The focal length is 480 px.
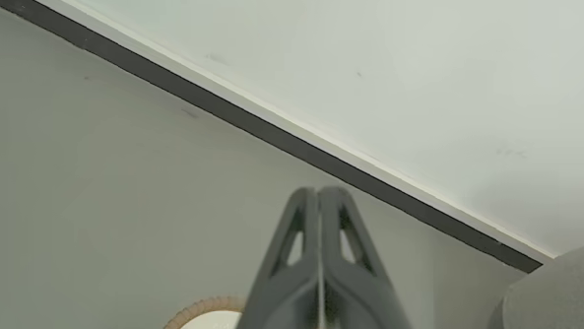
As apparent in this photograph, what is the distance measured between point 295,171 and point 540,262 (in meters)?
0.536

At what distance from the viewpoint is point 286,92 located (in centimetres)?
77.2

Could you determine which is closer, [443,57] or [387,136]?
[443,57]

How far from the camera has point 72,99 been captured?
69.4cm

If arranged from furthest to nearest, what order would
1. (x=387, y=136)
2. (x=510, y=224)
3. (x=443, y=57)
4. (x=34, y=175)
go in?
(x=510, y=224), (x=387, y=136), (x=443, y=57), (x=34, y=175)

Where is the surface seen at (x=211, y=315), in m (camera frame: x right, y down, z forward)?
(-0.071, 0.134, 0.428)

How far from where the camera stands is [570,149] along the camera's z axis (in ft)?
2.512

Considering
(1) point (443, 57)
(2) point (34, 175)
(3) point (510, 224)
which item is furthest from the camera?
(3) point (510, 224)

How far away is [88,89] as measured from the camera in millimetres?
723

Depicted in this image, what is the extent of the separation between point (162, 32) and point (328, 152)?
0.328 metres

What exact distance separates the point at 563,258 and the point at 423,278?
23.7 centimetres

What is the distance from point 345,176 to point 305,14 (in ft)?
1.008

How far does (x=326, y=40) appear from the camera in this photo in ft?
2.311

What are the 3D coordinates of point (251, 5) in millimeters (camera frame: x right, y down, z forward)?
(-56, -227, 686)

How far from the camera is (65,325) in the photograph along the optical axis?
503mm

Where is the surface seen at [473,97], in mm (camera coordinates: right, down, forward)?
(279, -104, 729)

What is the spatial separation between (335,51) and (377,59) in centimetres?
6.4

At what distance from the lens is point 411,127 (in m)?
0.782

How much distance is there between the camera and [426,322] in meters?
0.753

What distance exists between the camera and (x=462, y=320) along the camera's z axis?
796 mm

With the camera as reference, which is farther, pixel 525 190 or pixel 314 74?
pixel 525 190

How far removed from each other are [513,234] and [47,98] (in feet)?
2.735

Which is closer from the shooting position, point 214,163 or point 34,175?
point 34,175
